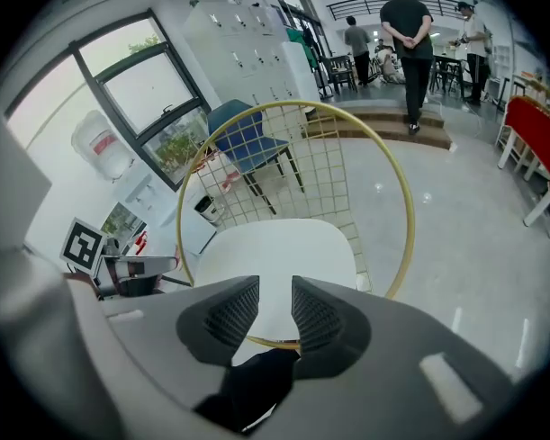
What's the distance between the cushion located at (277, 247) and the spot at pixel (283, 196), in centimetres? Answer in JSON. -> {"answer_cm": 86.3}
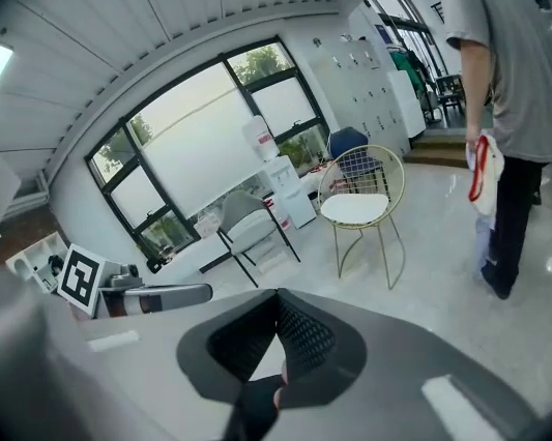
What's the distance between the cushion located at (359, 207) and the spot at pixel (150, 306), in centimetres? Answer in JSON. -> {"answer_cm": 97.1}
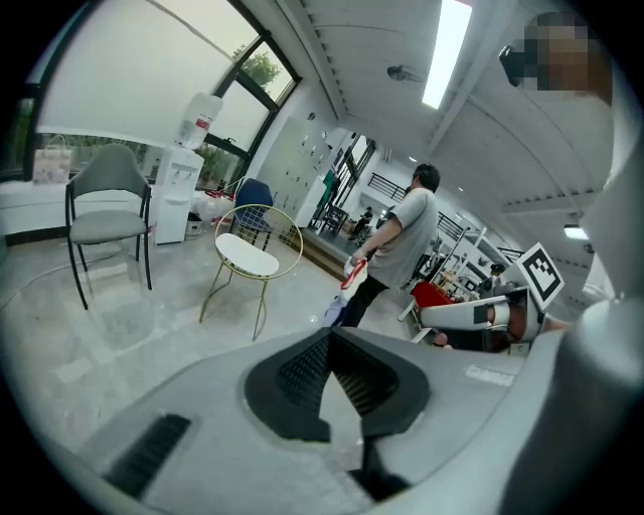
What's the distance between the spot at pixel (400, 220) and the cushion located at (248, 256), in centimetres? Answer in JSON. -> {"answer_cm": 93.6}
